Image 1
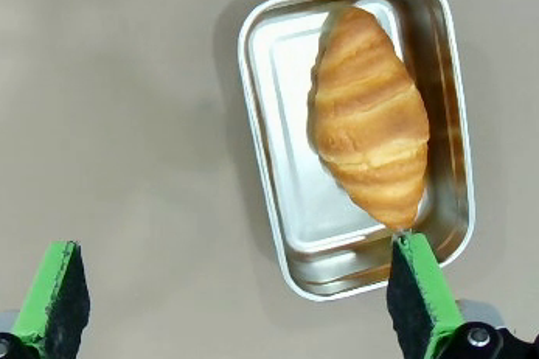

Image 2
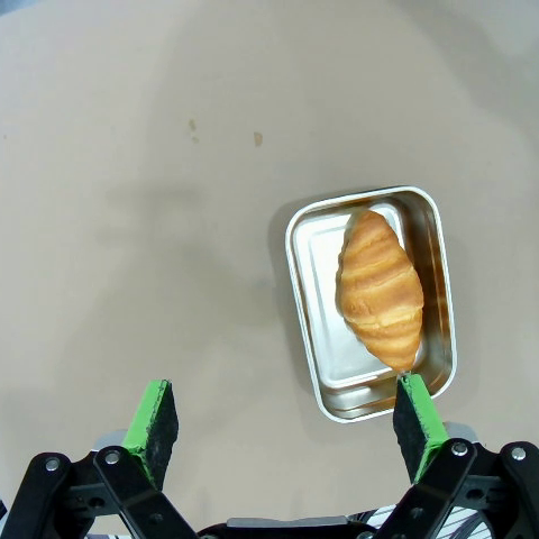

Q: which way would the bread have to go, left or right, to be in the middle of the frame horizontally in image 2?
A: Left
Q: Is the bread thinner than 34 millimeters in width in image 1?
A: No
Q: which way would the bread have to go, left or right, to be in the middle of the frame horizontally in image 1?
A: Left
